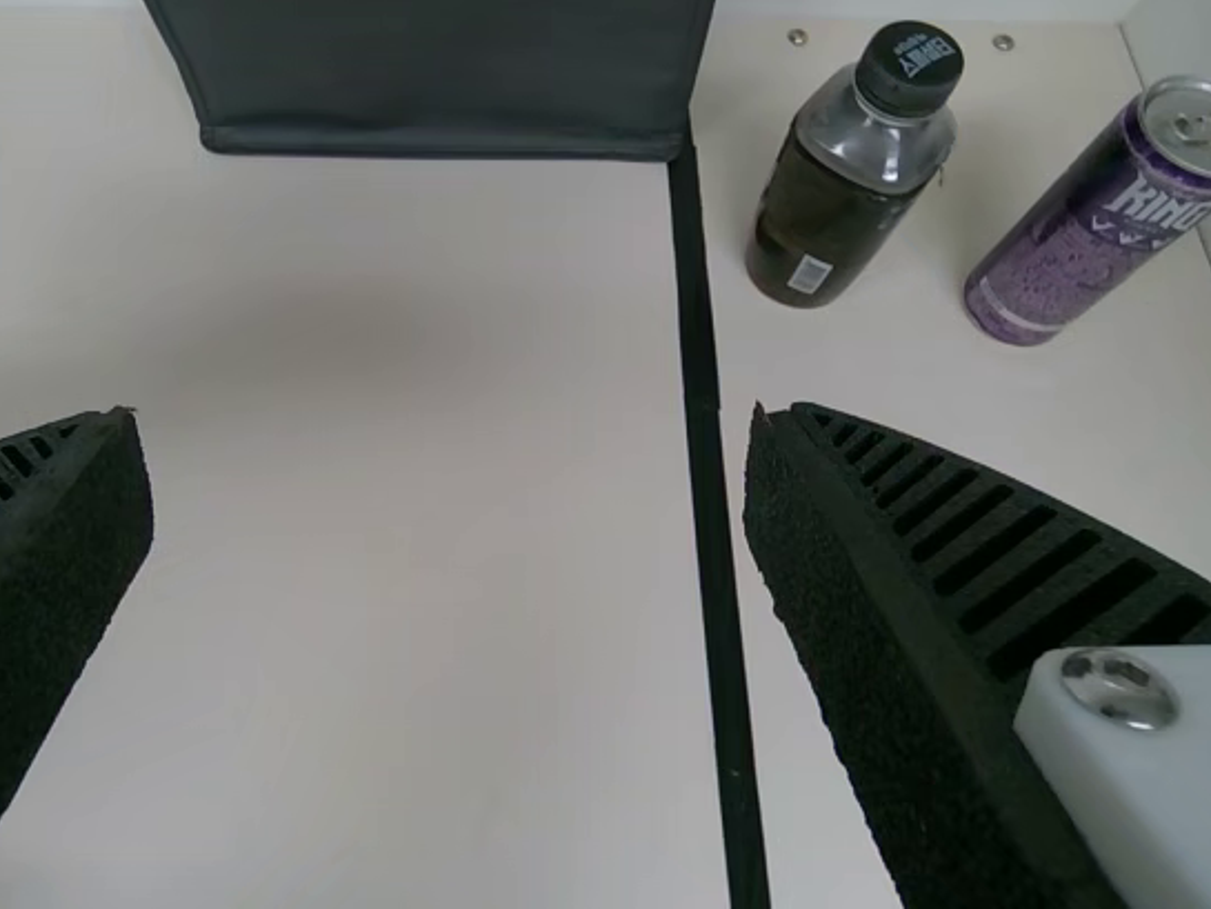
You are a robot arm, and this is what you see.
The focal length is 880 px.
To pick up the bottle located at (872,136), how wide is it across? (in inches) Roughly 2.6 inches.
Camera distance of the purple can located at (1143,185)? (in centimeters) Around 37.1 centimeters.
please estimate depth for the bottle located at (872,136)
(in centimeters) Its depth is about 38.3 centimeters.
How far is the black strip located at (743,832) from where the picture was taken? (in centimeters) That's 38.6 centimeters.
